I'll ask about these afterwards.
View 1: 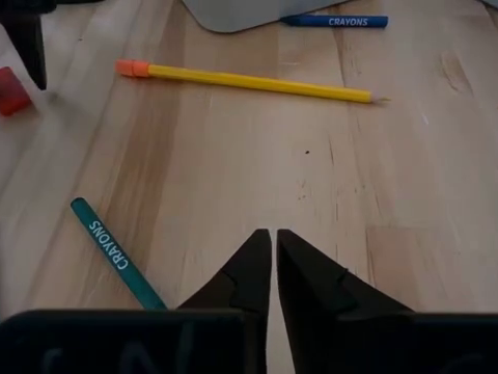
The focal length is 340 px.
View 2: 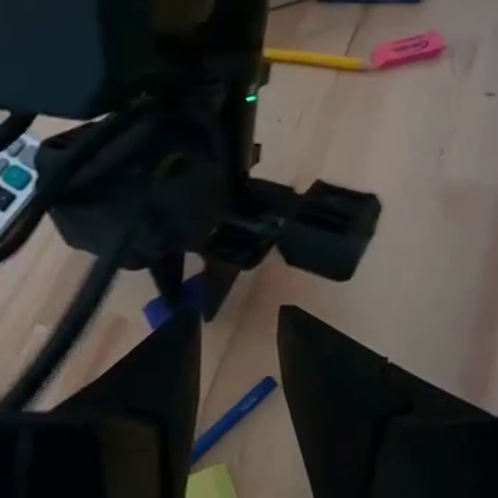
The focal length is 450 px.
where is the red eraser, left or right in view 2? Right.
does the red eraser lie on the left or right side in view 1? Left.
